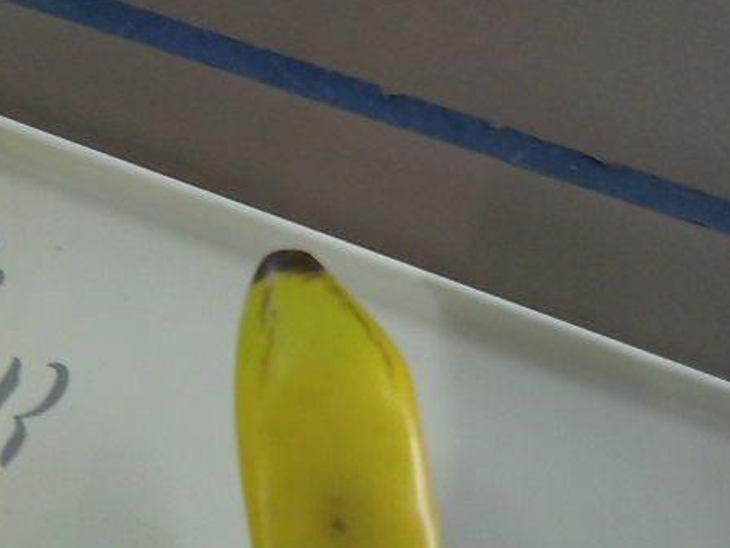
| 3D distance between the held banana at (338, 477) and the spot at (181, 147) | 11.1 cm |
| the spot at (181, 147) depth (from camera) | 20.7 cm |
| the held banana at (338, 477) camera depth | 13.4 cm |
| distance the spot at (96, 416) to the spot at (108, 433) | 0.5 cm |
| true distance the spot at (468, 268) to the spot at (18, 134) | 12.7 cm |
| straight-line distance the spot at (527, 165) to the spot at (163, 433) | 12.5 cm |
